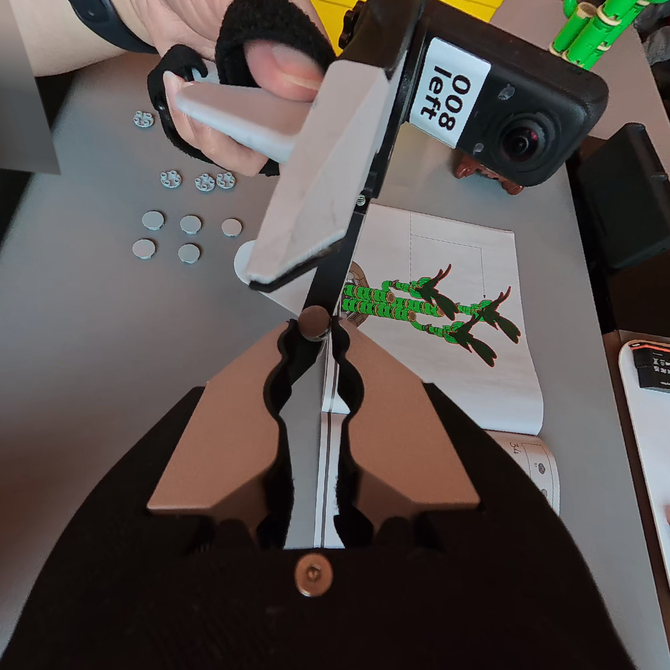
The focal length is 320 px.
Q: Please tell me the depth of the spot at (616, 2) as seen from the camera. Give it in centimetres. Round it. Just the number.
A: 23
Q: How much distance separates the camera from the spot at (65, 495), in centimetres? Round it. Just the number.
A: 18
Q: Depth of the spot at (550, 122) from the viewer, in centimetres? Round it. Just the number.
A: 15
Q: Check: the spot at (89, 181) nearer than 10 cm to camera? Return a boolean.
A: false
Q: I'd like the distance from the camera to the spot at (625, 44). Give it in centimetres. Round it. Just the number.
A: 51
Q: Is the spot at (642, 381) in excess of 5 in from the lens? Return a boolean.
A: true
